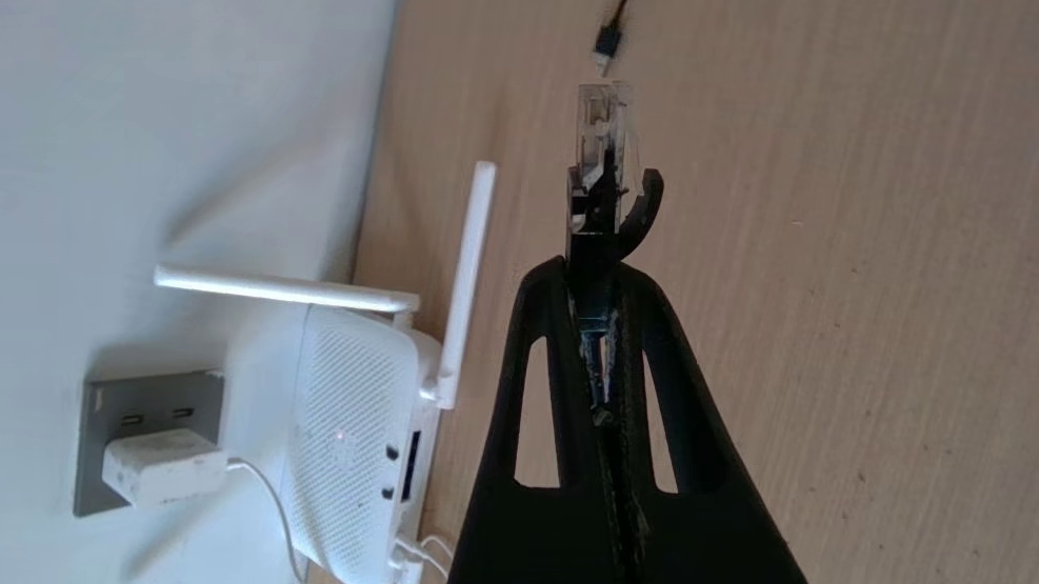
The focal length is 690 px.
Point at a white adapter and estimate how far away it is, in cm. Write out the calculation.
Pixel: (164, 466)
Endpoints: (160, 432), (171, 502)
Size in the image = √((171 − 160)² + (502 − 432)²) = 71 px
Physical size ≈ 4.5 cm
Depth = focal length × physical size / size in the image = 690 × 4.5 / 71 = 43.7 cm
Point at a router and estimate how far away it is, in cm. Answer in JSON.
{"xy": [351, 452], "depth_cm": 54.4}
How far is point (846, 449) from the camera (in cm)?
37.0
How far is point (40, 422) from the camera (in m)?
0.390
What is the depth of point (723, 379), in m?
0.409
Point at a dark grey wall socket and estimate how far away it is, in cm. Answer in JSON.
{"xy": [150, 399], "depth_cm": 43.1}
